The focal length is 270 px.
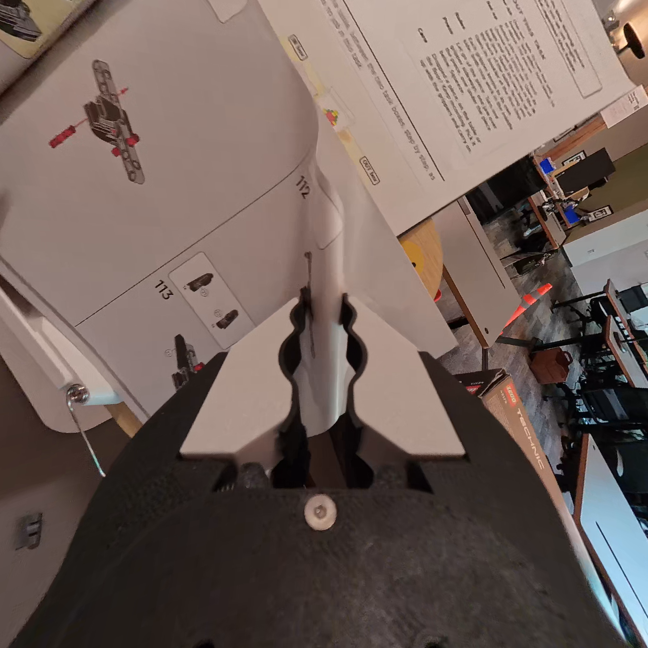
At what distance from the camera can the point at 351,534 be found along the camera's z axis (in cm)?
4.7

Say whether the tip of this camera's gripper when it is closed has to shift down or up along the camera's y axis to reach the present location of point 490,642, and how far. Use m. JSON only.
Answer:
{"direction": "down", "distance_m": 0.058}

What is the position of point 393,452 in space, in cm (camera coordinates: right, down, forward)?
(1.7, 3.1, 6.5)

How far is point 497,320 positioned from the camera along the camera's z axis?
1.541 meters

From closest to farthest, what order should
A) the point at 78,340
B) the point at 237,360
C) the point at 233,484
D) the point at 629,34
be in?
the point at 233,484
the point at 237,360
the point at 78,340
the point at 629,34

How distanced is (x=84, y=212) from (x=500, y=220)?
5.658m

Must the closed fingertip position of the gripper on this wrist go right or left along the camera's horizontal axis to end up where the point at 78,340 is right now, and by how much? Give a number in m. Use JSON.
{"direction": "left", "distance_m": 0.146}

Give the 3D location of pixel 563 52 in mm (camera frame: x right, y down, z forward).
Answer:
(161, -184, 184)

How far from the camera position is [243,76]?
0.138 meters

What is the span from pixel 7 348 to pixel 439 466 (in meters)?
0.392

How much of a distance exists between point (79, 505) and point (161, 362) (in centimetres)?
22.7

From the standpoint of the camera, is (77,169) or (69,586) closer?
(69,586)

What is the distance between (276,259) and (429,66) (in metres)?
0.140

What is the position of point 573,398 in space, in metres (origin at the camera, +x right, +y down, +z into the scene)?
(3.091, 0.926, 3.368)

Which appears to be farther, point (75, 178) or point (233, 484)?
point (75, 178)

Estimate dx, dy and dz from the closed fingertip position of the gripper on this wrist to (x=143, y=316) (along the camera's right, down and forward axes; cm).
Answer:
(-10.6, 1.0, 0.7)

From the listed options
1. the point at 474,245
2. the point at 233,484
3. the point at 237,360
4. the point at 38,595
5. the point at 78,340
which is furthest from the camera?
the point at 474,245

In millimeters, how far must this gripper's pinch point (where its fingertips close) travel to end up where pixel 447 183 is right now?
96

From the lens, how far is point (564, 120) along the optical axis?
0.584 feet

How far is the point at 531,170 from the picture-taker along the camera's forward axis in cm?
246.0

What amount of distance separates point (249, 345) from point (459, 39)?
21.6 centimetres

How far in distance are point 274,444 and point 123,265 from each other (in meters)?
0.146

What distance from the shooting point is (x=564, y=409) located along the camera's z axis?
142.80 inches

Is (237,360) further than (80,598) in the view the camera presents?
Yes

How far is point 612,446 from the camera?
7.221 feet

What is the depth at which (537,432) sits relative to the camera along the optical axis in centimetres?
298.2

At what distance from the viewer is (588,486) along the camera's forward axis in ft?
5.241
